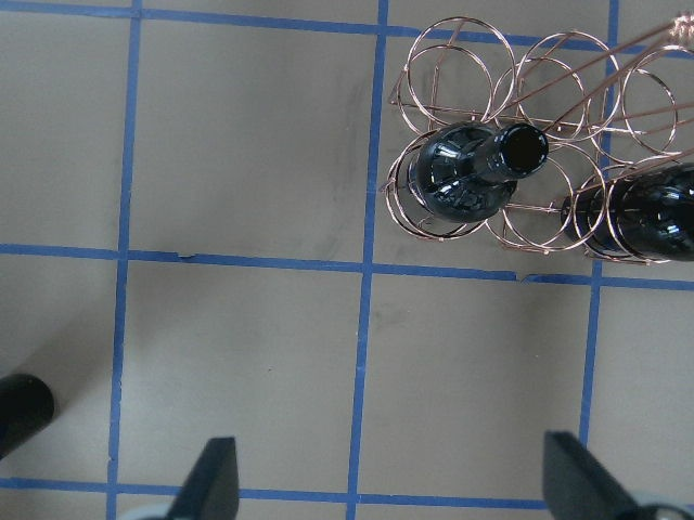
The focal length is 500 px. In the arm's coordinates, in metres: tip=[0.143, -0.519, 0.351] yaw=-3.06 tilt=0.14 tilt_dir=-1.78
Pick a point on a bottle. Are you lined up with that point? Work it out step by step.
Bottle: at (466, 170)
Where the gripper would land: (349, 324)
Offset right in the picture: about 0.069 m
Offset up in the picture: about 0.117 m
Picture right, in the arm's axes = (cos(yaw), sin(yaw)) = (cos(-3.06), sin(-3.06)) = (-0.997, -0.082)
Picture up, in the arm's axes = (-sin(yaw), cos(yaw)) = (0.082, -0.997)
Move = offset right * picture right + offset up * picture up = 0.069 * (-0.997, -0.082) + 0.117 * (0.082, -0.997) = (-0.059, -0.122) m
Target = tip + move = (0.143, -0.519) + (-0.059, -0.122) = (0.084, -0.641) m
Length of the move = sqrt((-0.059)^2 + (-0.122)^2) = 0.136 m
Lined up (within 0.02 m)? 0.136 >= 0.02, so no
